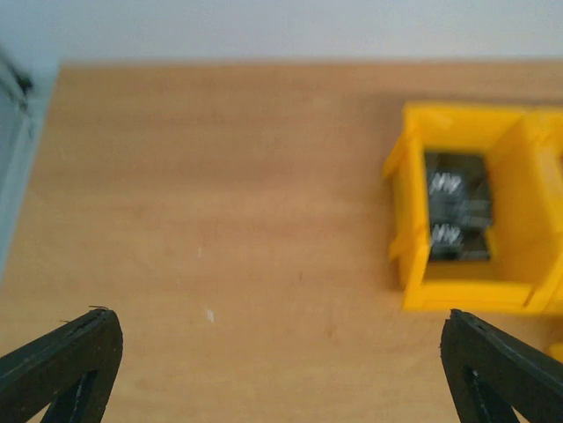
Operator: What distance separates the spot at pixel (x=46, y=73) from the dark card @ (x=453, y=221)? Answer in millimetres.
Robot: about 510 millimetres
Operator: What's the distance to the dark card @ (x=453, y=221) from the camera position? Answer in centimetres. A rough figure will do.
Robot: about 33 centimetres
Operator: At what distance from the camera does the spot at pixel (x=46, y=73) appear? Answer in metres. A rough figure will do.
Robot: about 0.43 metres
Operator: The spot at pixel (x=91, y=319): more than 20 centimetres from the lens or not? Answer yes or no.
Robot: no
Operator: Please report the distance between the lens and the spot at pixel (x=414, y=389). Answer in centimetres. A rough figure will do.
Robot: about 29 centimetres
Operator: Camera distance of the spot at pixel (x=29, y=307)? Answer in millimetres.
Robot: about 314 millimetres
